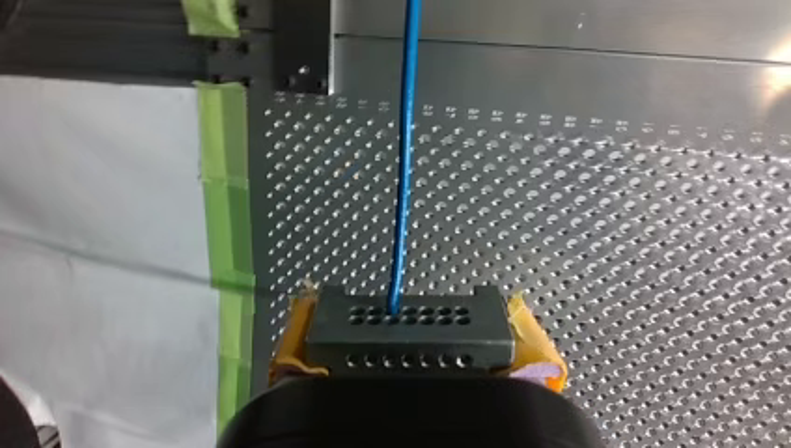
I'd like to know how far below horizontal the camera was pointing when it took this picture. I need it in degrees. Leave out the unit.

67

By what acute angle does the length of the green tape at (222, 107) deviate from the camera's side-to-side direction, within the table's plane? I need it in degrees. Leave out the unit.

87

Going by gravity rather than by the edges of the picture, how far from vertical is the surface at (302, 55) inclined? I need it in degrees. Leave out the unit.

88

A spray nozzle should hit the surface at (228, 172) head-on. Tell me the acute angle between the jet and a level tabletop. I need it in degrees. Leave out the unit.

90

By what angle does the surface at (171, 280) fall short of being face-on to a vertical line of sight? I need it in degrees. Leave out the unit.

2

